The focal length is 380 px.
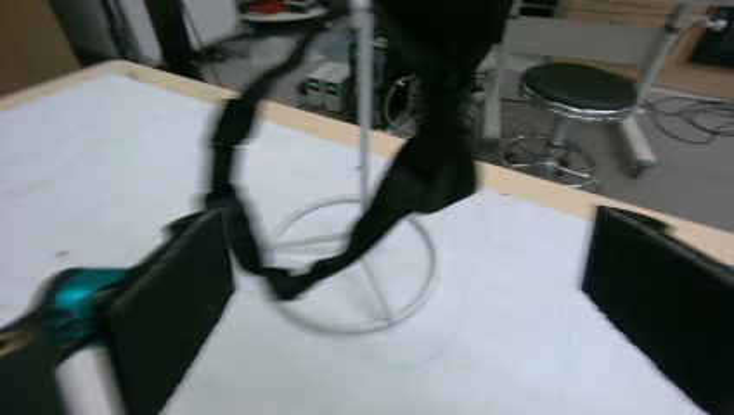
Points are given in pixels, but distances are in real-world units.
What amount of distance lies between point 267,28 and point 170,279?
305.8cm

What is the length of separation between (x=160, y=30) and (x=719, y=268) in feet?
4.934

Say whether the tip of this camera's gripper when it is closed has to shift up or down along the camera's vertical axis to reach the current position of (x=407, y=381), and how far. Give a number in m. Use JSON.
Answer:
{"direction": "down", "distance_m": 0.096}

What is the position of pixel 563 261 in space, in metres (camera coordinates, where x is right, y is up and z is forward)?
(0.155, -0.042, 0.294)

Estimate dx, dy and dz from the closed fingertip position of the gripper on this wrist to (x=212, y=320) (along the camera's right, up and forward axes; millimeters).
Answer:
(-42, -16, -31)

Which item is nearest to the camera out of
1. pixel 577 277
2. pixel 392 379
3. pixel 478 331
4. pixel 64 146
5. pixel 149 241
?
pixel 392 379

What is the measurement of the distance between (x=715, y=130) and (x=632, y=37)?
71.5 centimetres

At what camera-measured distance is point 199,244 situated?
7.7 cm

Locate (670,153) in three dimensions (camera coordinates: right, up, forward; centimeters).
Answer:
(128.8, 23.4, 157.2)

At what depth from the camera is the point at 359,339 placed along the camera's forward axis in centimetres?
24.5

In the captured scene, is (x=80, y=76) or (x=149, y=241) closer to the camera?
(x=149, y=241)

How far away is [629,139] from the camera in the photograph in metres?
1.537

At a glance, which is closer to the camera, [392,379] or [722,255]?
[392,379]

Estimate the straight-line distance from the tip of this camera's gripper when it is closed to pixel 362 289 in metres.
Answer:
0.170

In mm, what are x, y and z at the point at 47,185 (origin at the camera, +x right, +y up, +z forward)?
(-309, 22, 362)

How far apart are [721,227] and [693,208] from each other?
100 mm

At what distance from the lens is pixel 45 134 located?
0.433 metres

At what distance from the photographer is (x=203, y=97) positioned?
1.757ft

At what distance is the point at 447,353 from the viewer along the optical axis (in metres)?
0.238

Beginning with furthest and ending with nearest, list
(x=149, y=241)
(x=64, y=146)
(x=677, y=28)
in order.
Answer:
(x=677, y=28) > (x=64, y=146) > (x=149, y=241)

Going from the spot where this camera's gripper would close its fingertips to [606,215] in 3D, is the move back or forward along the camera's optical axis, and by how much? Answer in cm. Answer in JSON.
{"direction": "back", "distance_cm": 2.9}

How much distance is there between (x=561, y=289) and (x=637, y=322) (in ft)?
0.727

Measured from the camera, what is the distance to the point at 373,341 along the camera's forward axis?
9.62 inches

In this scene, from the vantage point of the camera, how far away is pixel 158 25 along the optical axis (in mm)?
1219

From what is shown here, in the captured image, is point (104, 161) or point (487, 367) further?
point (104, 161)

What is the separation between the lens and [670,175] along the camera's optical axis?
145.6cm

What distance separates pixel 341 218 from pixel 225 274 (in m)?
0.242
